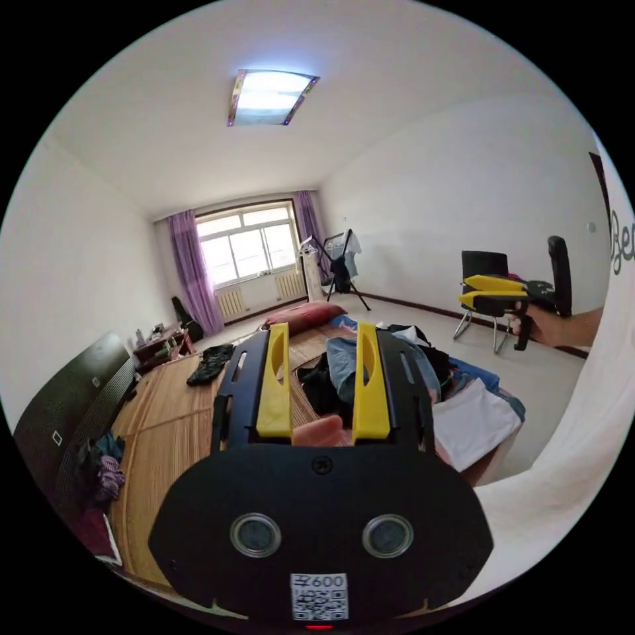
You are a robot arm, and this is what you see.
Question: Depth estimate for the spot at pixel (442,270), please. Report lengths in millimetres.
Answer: Around 2552 millimetres

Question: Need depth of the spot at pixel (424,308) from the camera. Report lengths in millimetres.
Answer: Around 3099 millimetres

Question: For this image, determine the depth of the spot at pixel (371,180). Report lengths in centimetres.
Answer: Around 309.0 centimetres

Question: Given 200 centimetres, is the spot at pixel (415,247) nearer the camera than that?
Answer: No

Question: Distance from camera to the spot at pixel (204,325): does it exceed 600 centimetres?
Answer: No

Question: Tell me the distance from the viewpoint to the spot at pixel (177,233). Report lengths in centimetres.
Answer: Around 355.7 centimetres

